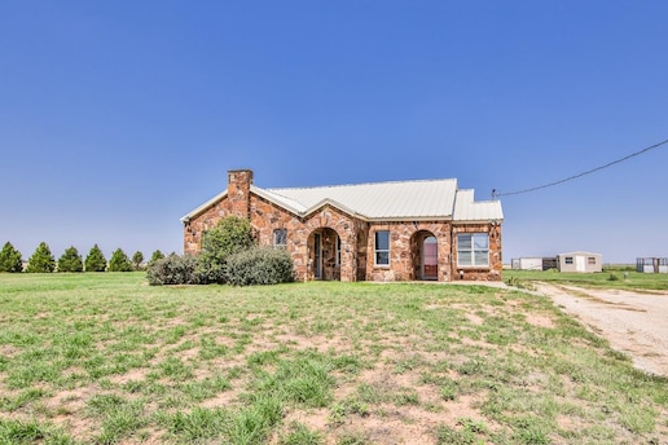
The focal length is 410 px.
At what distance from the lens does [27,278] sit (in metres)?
23.6

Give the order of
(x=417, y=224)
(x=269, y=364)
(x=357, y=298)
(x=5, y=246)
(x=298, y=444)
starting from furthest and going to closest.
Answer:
(x=5, y=246), (x=417, y=224), (x=357, y=298), (x=269, y=364), (x=298, y=444)

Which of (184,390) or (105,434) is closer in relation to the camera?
(105,434)

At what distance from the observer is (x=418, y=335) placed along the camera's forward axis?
7674mm

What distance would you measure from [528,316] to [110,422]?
956 cm

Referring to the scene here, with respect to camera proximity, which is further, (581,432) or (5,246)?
(5,246)

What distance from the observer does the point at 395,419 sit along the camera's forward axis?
14.3 ft

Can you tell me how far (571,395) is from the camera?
16.6 ft

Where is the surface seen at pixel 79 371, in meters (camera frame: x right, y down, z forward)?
(-3.52, 2.09, 6.00)

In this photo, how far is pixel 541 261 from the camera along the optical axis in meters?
52.1

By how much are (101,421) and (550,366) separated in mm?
6029

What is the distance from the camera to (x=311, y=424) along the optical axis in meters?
4.29

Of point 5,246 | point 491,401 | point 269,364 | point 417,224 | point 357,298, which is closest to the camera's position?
point 491,401

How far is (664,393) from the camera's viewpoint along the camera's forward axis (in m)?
5.13

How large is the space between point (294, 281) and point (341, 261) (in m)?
2.65

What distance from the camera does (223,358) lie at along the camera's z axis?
6.47 m

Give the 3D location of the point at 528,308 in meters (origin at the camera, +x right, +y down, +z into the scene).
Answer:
(5.70, 2.53, 11.59)

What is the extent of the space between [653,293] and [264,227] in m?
19.7

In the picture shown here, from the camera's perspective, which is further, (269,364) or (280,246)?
(280,246)

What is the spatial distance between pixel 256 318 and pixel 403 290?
7.56 metres

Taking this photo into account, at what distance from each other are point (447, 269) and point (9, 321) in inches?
690

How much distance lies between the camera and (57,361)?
6.34 meters

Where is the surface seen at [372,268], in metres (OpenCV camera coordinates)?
(2.09, 2.49, 21.94)
